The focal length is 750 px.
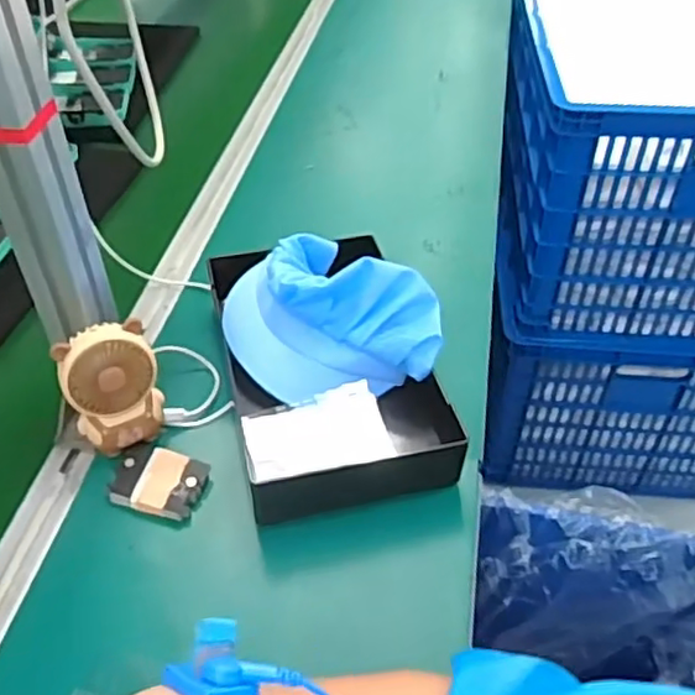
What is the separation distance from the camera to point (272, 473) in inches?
22.86

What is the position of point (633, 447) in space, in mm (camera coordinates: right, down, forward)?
(562, 192, 1482)

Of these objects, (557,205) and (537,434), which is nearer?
(557,205)

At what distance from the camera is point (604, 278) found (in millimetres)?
1198

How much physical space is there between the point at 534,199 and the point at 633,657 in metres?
0.64

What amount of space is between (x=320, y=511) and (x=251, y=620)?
0.09 meters

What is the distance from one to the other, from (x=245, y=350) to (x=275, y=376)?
36mm

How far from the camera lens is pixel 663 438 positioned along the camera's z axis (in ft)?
4.79

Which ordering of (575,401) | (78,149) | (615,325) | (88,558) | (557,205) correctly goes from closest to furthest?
1. (88,558)
2. (78,149)
3. (557,205)
4. (615,325)
5. (575,401)

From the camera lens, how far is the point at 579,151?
3.389 ft

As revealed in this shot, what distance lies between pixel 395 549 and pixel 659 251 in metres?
0.79

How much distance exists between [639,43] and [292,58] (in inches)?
28.88

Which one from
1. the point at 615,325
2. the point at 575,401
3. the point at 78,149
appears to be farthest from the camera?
the point at 575,401

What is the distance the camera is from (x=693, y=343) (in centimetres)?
128.9

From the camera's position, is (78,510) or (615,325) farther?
(615,325)

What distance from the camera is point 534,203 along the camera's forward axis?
1.14 meters

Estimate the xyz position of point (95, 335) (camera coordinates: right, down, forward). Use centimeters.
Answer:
(-18.8, -1.0, 55.3)

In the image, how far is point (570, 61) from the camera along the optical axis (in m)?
1.54

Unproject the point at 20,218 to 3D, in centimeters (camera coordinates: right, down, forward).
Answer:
(-22.5, -9.0, 50.6)

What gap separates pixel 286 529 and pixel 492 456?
1036 mm

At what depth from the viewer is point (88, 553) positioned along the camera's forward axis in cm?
55.0

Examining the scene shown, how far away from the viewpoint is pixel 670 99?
4.558 ft

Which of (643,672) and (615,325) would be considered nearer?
(643,672)
